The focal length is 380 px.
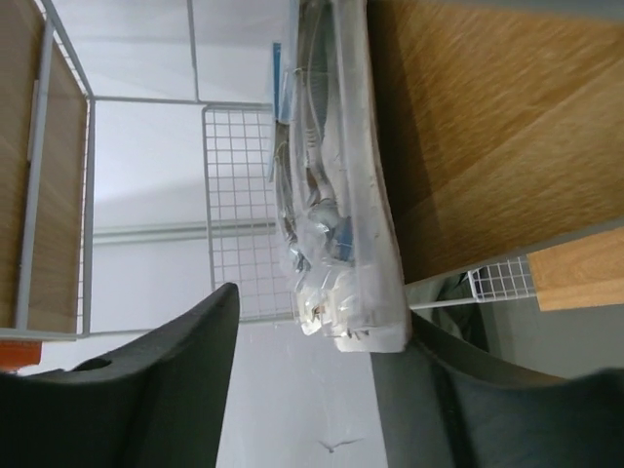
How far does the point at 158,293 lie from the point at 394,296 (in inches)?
30.02

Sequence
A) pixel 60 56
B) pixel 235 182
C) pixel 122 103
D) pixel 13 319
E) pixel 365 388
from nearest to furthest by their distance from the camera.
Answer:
pixel 13 319
pixel 60 56
pixel 122 103
pixel 235 182
pixel 365 388

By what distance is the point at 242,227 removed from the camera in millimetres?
833

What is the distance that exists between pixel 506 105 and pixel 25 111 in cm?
23.7

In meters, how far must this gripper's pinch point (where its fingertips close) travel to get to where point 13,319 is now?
0.14

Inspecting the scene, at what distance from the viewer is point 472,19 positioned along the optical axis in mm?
84

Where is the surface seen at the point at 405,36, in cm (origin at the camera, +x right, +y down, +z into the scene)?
(2.8, -6.0, 11.4)

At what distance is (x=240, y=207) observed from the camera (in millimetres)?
761

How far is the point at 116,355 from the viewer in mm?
79

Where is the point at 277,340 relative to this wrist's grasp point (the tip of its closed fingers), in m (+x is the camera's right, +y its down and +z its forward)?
(-0.068, 0.195, 0.646)

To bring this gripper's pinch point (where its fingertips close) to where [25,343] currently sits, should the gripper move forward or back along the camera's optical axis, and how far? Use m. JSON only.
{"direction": "forward", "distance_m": 0.062}

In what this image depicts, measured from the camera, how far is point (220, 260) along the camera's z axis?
80.6cm

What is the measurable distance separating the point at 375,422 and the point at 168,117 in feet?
2.29

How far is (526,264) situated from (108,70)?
0.46m

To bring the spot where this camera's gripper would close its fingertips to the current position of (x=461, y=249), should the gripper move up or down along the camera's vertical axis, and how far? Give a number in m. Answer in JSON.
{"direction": "up", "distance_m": 0.017}

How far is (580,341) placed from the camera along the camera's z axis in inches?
13.32

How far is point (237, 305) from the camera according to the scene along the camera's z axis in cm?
14.2

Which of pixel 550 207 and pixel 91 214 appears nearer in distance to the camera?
pixel 550 207

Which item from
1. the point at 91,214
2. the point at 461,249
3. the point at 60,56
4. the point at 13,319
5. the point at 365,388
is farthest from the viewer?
the point at 365,388

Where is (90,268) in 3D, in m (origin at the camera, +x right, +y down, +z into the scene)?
(-0.163, 0.023, 0.278)

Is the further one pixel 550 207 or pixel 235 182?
pixel 235 182

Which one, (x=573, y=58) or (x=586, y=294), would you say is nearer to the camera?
(x=573, y=58)

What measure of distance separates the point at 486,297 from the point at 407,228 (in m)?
0.28

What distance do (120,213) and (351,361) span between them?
54.8 centimetres

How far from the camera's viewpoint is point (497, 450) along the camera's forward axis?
0.05 metres

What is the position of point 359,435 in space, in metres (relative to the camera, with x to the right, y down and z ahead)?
(0.097, 0.406, 0.779)

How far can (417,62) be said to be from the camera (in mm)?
108
